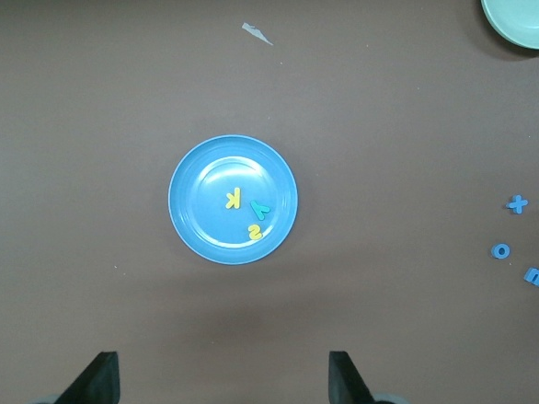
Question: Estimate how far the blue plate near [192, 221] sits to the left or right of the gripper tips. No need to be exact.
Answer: left: 8 centimeters

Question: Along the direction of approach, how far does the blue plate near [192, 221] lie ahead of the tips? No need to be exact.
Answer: 40 centimeters

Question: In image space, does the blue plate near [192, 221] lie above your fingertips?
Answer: yes

